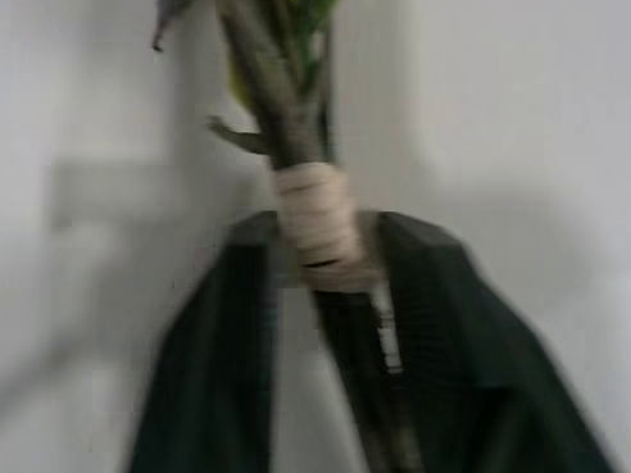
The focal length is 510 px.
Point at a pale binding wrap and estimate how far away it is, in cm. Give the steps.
Location: (316, 222)
Opposite edges: (300, 164), (344, 290)
Apparent size = √((344 − 300)² + (290 − 164)²) = 133 px
Real size ≈ 2.4 cm
Depth = focal length × real size ÷ apparent size = 510 × 2.4 ÷ 133 = 9.2 cm
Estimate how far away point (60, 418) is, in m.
0.119
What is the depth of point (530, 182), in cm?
11.8
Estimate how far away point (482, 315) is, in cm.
6.9
